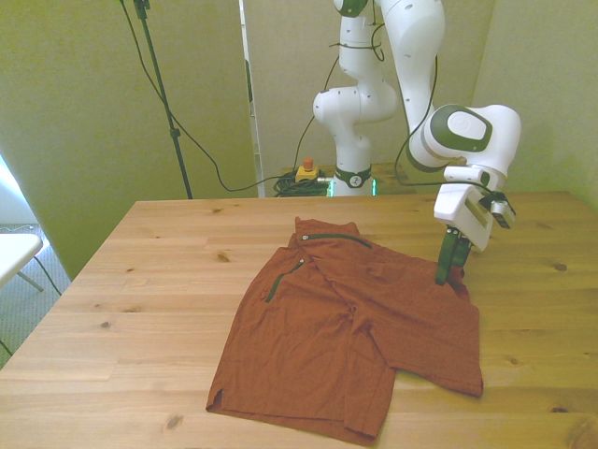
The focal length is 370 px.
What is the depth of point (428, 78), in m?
0.774
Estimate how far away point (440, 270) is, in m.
0.651
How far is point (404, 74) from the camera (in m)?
0.762
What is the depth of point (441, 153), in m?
0.685
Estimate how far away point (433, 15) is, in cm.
67.3
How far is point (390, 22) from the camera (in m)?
0.713
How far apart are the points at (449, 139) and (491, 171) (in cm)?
9.3
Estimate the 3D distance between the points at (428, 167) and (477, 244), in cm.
18.4
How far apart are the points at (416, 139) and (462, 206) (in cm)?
18.6
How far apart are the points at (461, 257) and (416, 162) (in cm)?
22.0
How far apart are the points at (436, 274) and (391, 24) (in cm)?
48.3
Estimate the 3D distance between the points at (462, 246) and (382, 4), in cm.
50.1
